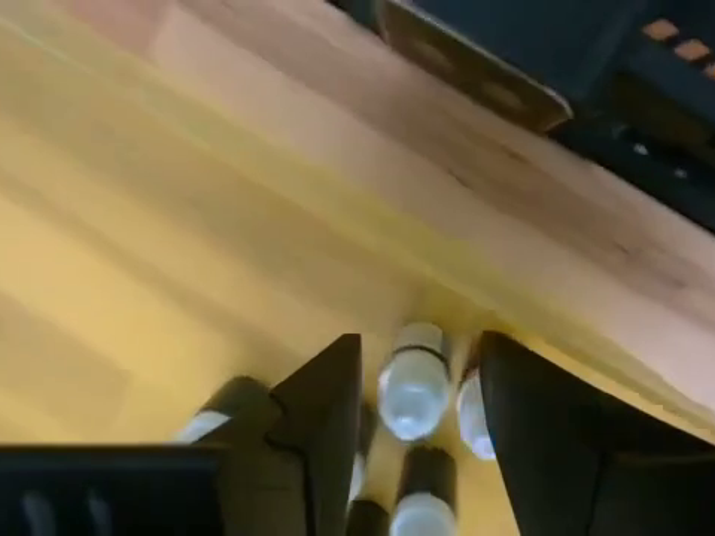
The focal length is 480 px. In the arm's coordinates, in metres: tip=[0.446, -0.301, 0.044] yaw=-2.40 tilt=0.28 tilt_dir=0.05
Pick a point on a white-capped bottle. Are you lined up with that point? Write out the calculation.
White-capped bottle: pixel (413, 389)
Where the gripper would land: (439, 319)
Error right in the image ≈ -0.003 m
Error up in the image ≈ -0.009 m
Image right, in the arm's axes = (cos(yaw), sin(yaw)) = (cos(-2.40), sin(-2.40)) = (-0.737, -0.675)
Image up, in the arm's axes = (-sin(yaw), cos(yaw)) = (0.675, -0.737)
Move = error right × image right + error up × image up = -0.003 × (-0.737, -0.675) + (-0.009) × (0.675, -0.737) = (-0.004, 0.009) m
Goal = tip + move = (0.446, -0.301) + (-0.004, 0.009) = (0.442, -0.292) m
Length of the move = √((-0.004)² + 0.009²) = 0.010 m
Lined up (within 0.02 m)? 0.010 < 0.02, so yes
